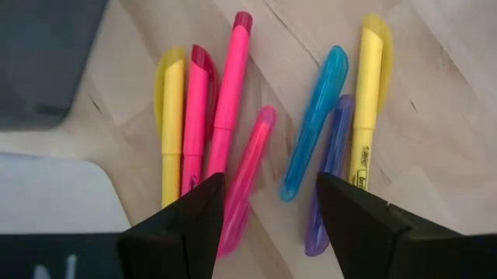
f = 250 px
Scanning the photo from the right edge inward, does the pink marker at (x=230, y=94) show up earlier than the blue marker at (x=327, y=90)?
no

If x were measured leftward from the right edge, which of the blue marker at (x=327, y=90) and the image centre would have the higher x, the object or the centre?
the centre

If this photo were flipped vertically, which side would the yellow marker at (x=377, y=51) be on, left or right?
right

Going to the pink marker at (x=230, y=94) after the yellow marker at (x=377, y=51), would the gripper head right or left?
left

